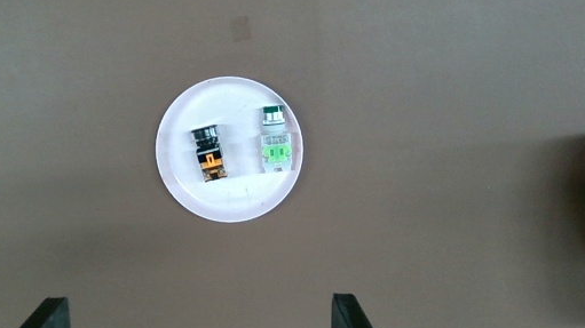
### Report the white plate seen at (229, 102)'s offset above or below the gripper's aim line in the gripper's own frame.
7.3 cm up

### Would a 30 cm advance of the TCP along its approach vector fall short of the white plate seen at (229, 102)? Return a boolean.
true

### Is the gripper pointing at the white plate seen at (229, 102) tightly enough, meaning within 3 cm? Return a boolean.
false

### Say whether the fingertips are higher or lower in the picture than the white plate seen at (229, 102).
lower

